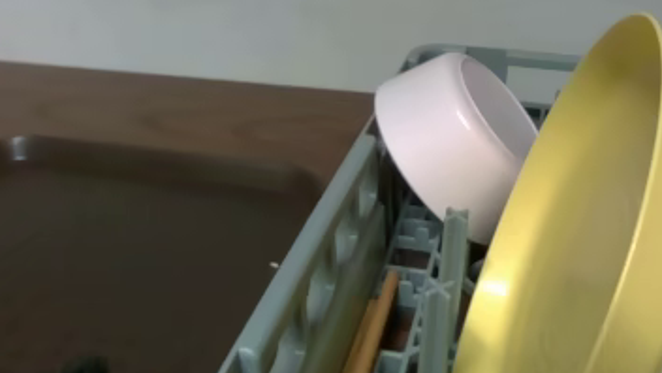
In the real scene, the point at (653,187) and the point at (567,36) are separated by 18.2 inches, point to point.
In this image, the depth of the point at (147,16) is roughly 25.7 inches.
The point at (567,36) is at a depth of 21.5 inches.
